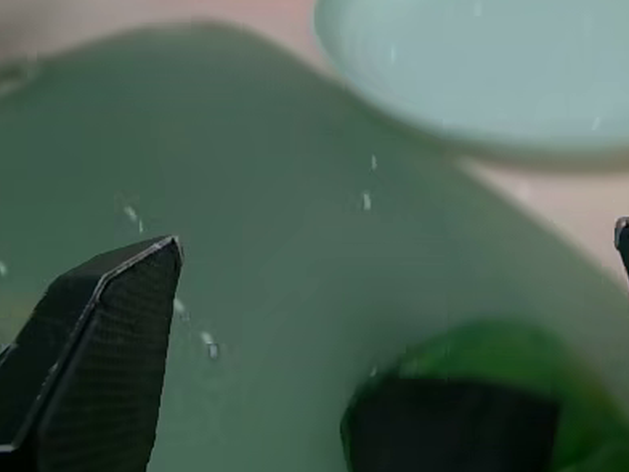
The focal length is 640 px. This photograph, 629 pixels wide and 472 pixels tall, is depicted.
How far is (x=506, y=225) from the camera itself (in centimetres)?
19.3

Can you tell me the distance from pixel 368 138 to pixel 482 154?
4.1 centimetres

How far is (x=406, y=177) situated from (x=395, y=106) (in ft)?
0.092

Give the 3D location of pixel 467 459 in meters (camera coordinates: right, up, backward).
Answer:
(0.026, -0.038, -0.108)

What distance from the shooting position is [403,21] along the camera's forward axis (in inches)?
11.22

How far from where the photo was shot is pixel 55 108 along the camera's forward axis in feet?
0.910

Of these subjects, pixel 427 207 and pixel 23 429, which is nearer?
pixel 23 429

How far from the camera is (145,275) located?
86mm

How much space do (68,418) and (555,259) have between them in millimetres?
150

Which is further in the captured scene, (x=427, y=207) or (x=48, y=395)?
(x=427, y=207)

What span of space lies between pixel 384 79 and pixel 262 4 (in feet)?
0.343

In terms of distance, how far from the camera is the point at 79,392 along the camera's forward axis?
6.5 centimetres

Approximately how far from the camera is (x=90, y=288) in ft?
0.242

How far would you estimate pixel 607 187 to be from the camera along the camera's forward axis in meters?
0.199

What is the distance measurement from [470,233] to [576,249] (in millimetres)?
31

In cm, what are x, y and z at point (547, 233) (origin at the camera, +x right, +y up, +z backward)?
(7.0, 0.1, -18.8)

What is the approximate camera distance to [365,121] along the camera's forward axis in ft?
0.777

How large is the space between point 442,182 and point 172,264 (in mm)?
132

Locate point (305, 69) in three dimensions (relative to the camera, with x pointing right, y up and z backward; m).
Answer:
(-0.004, 0.071, -0.269)

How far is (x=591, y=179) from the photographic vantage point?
203mm
